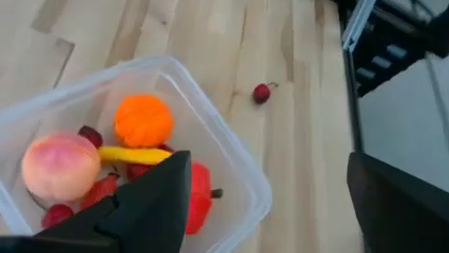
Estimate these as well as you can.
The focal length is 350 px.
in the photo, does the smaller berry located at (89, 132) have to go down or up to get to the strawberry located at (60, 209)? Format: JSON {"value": "down"}
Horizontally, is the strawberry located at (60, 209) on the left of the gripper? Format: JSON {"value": true}
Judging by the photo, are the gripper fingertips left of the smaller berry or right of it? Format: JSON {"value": "right"}
